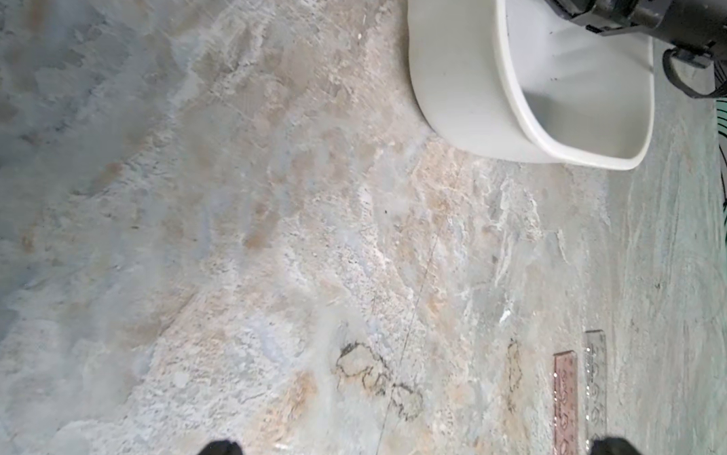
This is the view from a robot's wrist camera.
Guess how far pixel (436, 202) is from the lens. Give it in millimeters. 235 mm
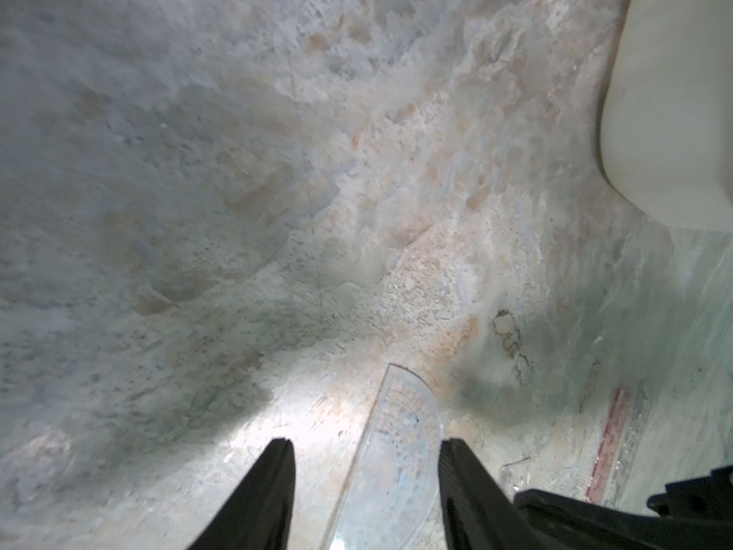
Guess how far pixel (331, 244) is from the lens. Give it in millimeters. 114 mm
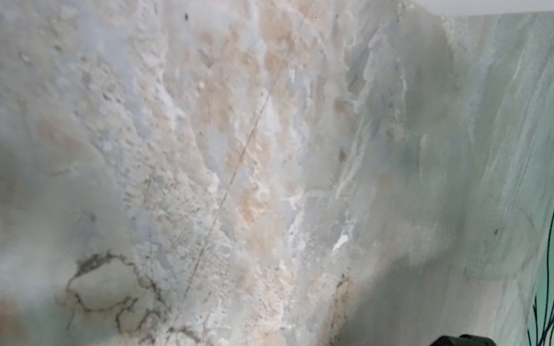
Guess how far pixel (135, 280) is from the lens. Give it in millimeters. 100 mm
